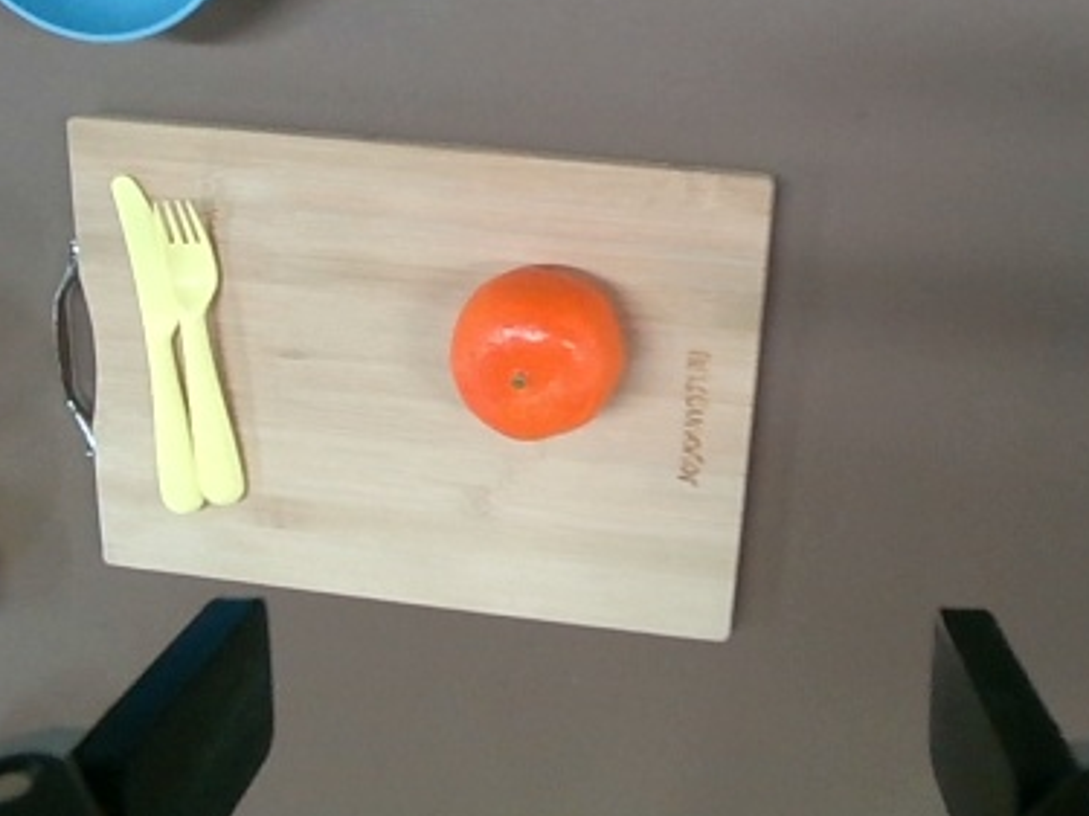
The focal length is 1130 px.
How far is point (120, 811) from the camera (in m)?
0.114
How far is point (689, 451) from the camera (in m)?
0.543
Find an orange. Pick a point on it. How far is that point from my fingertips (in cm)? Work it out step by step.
Where the fingertips would meet: at (603, 670), depth ≈ 16.4 cm
Orange: at (538, 341), depth ≈ 47.5 cm
Ahead = object depth - fingertip depth = 47.5 - 16.4 = 31.1 cm
Right of the fingertips ≈ -4.7 cm
Down from the fingertips ≈ -2.2 cm
Total distance = sqrt(ahead^2 + right^2 + down^2) = sqrt(31.1^2 + (-4.7)^2 + (-2.2)^2) = 31.5 cm
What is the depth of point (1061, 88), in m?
0.491
